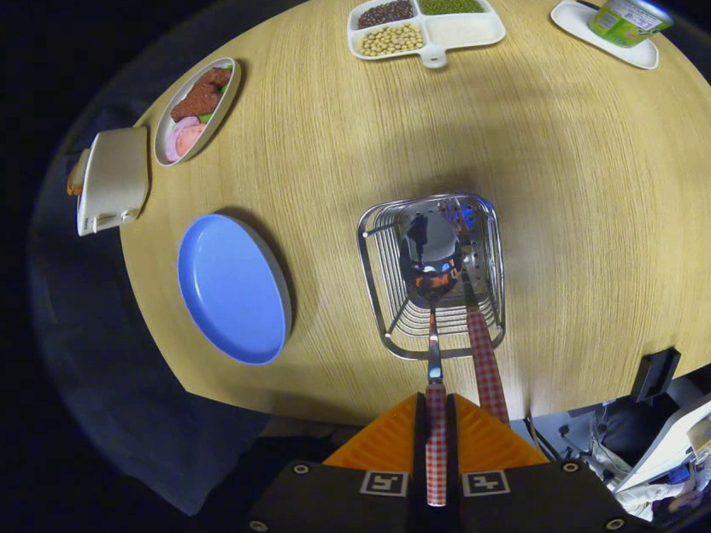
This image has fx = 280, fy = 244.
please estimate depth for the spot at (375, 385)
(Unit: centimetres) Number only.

31.2

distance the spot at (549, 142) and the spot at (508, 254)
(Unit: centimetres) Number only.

12.3

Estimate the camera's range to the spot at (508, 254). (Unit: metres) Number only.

0.215

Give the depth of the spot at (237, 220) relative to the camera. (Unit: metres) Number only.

0.296

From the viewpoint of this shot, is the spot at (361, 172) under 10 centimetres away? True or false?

False

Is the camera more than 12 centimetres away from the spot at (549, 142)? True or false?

True

